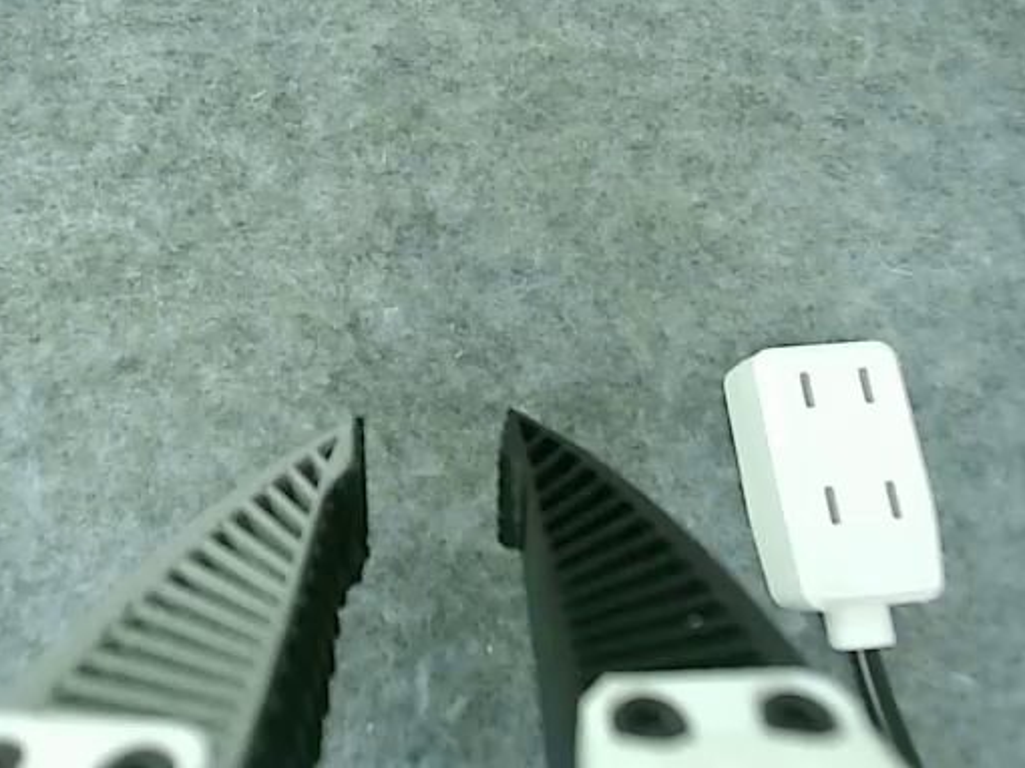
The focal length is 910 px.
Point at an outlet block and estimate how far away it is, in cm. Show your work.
Location: (835, 479)
Edge pixels: (808, 344), (869, 650)
Size in the image = √((869 − 808)² + (650 − 344)²) = 312 px
Real size ≈ 5.7 cm
Depth = focal length × real size / size in the image = 910 × 5.7 / 312 = 16.6 cm
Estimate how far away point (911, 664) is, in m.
0.17
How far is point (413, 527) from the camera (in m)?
0.18
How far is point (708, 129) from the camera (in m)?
0.23
